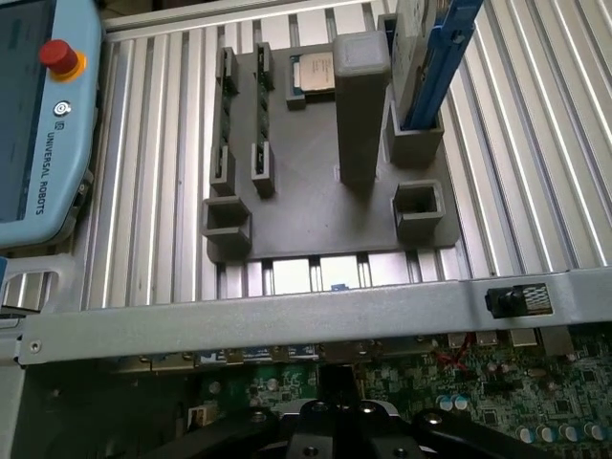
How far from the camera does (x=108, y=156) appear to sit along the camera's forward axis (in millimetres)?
379

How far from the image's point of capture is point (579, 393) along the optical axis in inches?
9.42

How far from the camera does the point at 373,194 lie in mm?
322

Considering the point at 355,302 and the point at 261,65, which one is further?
the point at 261,65

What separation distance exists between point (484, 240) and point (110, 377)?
0.277m

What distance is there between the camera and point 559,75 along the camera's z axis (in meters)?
0.351

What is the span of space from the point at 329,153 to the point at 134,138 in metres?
0.204

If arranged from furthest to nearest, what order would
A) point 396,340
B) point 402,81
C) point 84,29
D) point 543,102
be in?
point 84,29 → point 543,102 → point 402,81 → point 396,340

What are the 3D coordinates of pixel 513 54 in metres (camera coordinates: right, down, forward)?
(0.204, -0.176, 0.365)

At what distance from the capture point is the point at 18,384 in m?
0.133

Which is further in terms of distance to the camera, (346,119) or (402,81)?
(402,81)

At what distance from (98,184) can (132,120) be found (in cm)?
7.6

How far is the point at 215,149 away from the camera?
1.067ft

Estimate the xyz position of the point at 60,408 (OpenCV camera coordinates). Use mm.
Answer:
(-98, 70, 148)

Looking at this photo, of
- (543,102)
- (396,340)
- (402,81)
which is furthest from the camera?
(543,102)

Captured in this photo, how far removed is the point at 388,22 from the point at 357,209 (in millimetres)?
175

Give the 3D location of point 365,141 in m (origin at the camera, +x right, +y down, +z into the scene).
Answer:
(0.043, -0.066, 0.266)

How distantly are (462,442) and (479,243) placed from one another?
24.0 cm

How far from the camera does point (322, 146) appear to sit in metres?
0.341

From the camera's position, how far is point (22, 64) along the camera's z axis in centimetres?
37.3

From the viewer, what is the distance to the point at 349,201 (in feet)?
1.057

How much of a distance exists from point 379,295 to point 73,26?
0.430m

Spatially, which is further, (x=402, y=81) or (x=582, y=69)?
(x=582, y=69)
